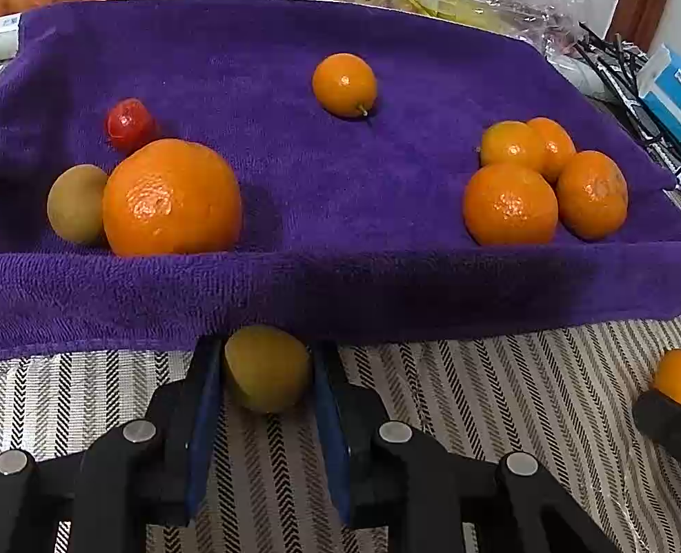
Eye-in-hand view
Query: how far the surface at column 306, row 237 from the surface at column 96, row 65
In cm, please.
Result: 15.7 centimetres
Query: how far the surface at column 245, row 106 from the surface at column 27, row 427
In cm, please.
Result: 17.1 centimetres
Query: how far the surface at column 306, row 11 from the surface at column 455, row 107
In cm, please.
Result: 11.0 centimetres
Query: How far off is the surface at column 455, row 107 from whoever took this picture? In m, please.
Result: 0.237 metres
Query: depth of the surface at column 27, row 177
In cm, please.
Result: 12.0 centimetres
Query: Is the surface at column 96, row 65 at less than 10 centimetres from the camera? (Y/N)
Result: N
